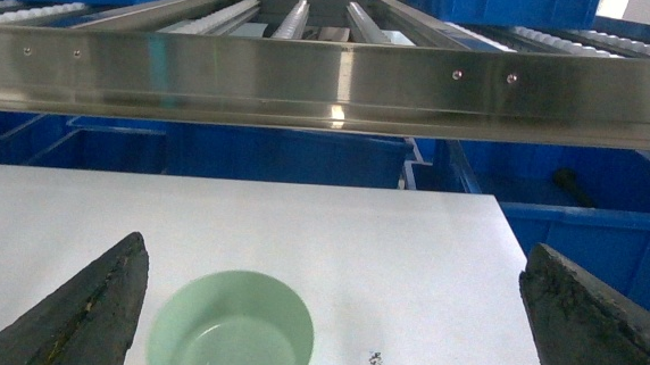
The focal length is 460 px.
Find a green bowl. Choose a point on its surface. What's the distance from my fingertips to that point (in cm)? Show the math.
Where the fingertips would meet: pixel (335, 251), depth: about 10.1 cm
Green bowl: pixel (232, 340), depth: about 36.7 cm
Ahead = object depth - fingertip depth = 36.7 - 10.1 = 26.6 cm
Right of the fingertips: about -6.0 cm
Down from the fingertips: about 13.2 cm
Total distance = sqrt(ahead^2 + right^2 + down^2) = sqrt(26.6^2 + (-6.0)^2 + 13.2^2) = 30.3 cm
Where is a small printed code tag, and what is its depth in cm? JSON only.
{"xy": [371, 359], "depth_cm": 36.1}
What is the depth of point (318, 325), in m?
0.386
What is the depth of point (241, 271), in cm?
36.9
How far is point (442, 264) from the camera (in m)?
0.456
